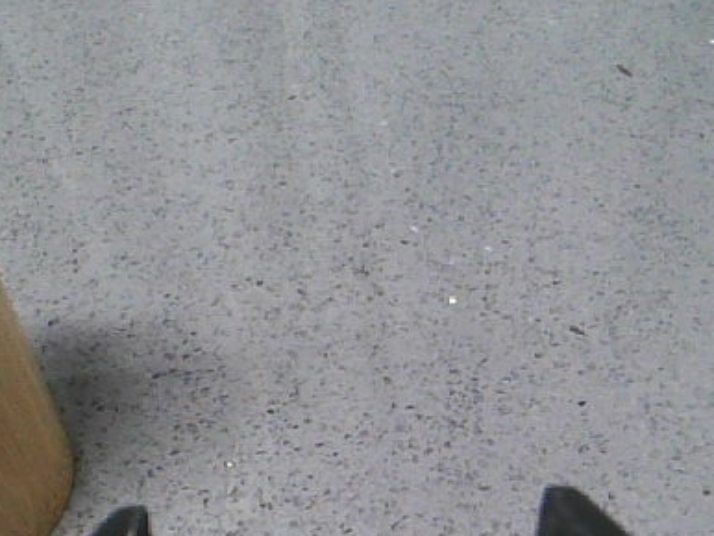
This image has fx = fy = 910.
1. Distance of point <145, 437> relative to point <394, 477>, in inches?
3.4
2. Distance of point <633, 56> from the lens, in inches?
18.2
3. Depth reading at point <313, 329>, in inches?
13.4
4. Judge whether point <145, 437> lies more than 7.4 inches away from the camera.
yes
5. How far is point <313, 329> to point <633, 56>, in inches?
9.2
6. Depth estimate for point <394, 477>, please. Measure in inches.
11.6
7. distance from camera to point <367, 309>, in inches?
13.7
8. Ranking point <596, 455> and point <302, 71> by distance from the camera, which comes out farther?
point <302, 71>
